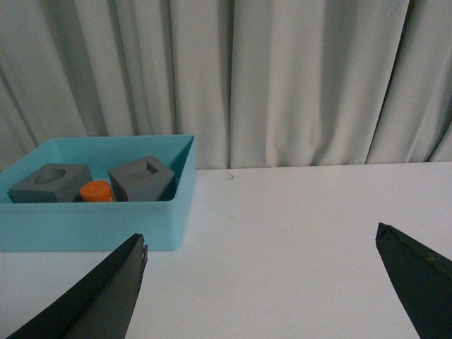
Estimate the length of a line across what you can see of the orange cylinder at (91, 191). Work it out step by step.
Real size: about 5.0 cm
Opposite edges: (80, 191), (111, 191)
Size in the image = 111 - 80 = 31 px
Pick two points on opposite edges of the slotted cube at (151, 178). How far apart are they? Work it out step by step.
Real size: about 11.4 cm
Opposite edges: (110, 182), (174, 176)
Size in the image = sqrt((174 - 110)^2 + (182 - 176)^2) = 64 px
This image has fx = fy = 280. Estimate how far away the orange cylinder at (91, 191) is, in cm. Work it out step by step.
Distance from the camera = focal length * real size / size in the image = 280 * 5.0 / 31 = 45.2 cm
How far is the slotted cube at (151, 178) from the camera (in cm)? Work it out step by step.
Distance from the camera = focal length * real size / size in the image = 280 * 11.4 / 64 = 49.9 cm
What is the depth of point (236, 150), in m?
0.643
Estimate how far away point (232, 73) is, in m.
0.543
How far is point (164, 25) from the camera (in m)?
0.507
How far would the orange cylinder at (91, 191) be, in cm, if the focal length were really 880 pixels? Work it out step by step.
Distance from the camera = focal length * real size / size in the image = 880 * 5.0 / 31 = 141.9 cm
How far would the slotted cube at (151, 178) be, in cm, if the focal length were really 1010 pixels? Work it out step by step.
Distance from the camera = focal length * real size / size in the image = 1010 * 11.4 / 64 = 179.9 cm
